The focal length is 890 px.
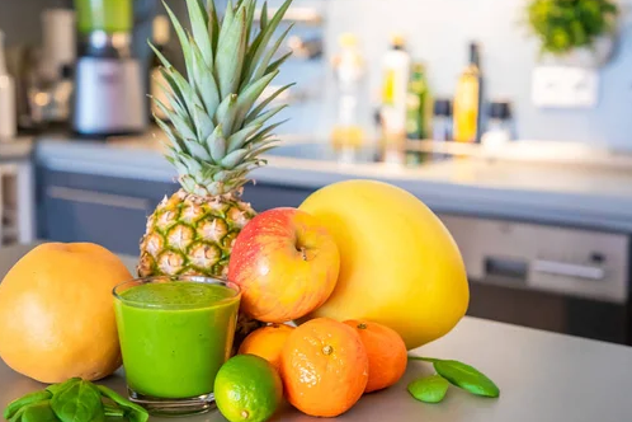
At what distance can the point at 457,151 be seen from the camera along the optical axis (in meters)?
2.69

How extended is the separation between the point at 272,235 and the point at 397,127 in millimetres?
1994

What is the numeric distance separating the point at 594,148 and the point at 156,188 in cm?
125

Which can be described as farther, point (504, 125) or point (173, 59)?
point (173, 59)

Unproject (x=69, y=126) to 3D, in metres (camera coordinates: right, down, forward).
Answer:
(-0.89, -0.30, 3.19)

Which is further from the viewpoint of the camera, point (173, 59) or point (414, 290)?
point (173, 59)

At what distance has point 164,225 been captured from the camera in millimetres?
931

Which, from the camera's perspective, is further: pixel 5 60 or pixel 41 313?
pixel 5 60

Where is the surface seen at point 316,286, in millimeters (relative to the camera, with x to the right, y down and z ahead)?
(1, 72, 849)

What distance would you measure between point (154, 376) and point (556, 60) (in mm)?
1977

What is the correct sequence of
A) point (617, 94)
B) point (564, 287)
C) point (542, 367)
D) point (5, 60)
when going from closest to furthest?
point (542, 367) < point (564, 287) < point (617, 94) < point (5, 60)

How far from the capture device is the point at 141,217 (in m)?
2.62

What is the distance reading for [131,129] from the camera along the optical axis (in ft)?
9.75

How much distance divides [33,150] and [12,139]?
0.08 metres

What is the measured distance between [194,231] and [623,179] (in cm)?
152

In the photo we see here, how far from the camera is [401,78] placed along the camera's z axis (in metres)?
2.77

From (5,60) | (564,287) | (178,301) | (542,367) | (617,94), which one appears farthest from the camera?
(5,60)

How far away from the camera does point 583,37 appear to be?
2.37 m

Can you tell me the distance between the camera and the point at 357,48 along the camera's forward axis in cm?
290

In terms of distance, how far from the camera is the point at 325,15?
9.65 feet

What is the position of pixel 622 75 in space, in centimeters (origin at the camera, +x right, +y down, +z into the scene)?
(83, -37, 243)

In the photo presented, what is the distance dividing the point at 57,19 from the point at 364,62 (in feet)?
3.59

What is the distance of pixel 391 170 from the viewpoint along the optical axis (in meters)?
2.21
